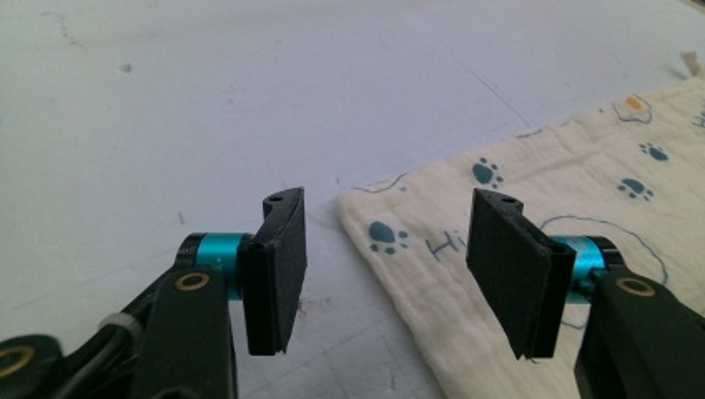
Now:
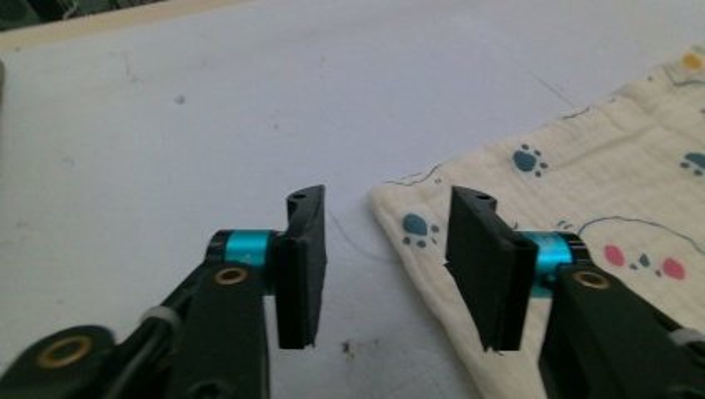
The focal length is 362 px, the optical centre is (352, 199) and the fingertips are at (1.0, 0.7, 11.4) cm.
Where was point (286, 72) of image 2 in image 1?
[242, 52]
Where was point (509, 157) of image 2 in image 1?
[469, 169]
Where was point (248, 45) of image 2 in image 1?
[201, 21]
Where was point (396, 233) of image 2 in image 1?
[362, 240]
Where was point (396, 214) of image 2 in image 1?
[362, 221]
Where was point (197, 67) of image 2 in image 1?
[144, 37]
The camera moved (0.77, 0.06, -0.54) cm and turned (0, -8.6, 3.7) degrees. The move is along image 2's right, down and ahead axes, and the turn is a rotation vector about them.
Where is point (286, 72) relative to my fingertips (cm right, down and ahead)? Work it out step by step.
Match in image 1: (242, 52)
Lens distortion: small
With the camera's turn undone = (242, 52) rotated by (0, 8.6, -3.7) degrees = (290, 63)
Disparity in y = 63 - 72 = -9 px, too small to triangulate
Estimated depth: about 20.9 cm
Right of the camera = (x - centre x) * depth / focal length = (286 - 352) * 20.9 / 362 = -3.8 cm
Down from the camera = (y - centre y) * depth / focal length = (72 - 199) * 20.9 / 362 = -7.3 cm
Offset = (right, down, depth) - fingertips = (-3.8, -7.3, 20.9) - (1.0, 0.7, 11.4) = (-4.8, -8.0, 9.5) cm
Would closing now pinch that exact spot? no
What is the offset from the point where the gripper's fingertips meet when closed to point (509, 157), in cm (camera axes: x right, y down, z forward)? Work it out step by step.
Match in image 1: (469, 169)
Lens distortion: small
With the camera's turn undone = (469, 169) rotated by (0, 8.6, -3.7) degrees = (530, 157)
Disparity in x = 530 - 509 = 21 px
Pixels from centre = 530 - 352 = 178 px
Depth = (focal length * move right - pixels from centre * move ahead) / disparity = (362 * 0.77 - 178 * (-0.54)) / 21 = (278.74 - (-96.12)) / 21 = 374.86 / 21 = 17.9 cm
Right of the camera = (x - centre x) * depth / focal length = (509 - 352) * 17.9 / 362 = 7.8 cm
Down from the camera = (y - centre y) * depth / focal length = (157 - 199) * 17.9 / 362 = -2.1 cm
Offset = (right, down, depth) - fingertips = (7.8, -2.1, 17.9) - (1.0, 0.7, 11.4) = (6.8, -2.8, 6.5) cm
Would closing now pinch that exact spot? no
